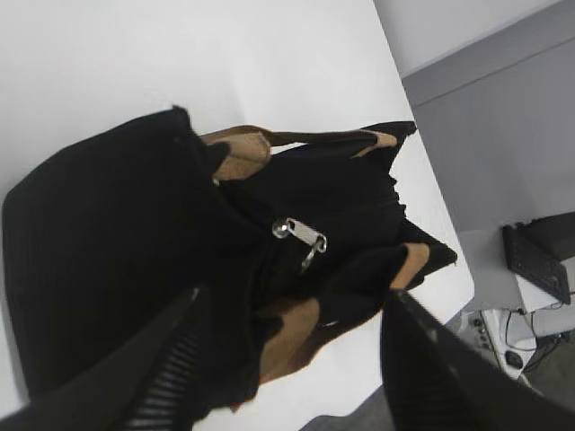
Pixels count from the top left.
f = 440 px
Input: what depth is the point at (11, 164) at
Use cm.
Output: ~31.5 cm
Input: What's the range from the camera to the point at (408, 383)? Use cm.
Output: ~9.7 cm
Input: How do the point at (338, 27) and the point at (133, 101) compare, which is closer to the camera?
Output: the point at (133, 101)
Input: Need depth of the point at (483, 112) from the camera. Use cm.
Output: ~106.3 cm
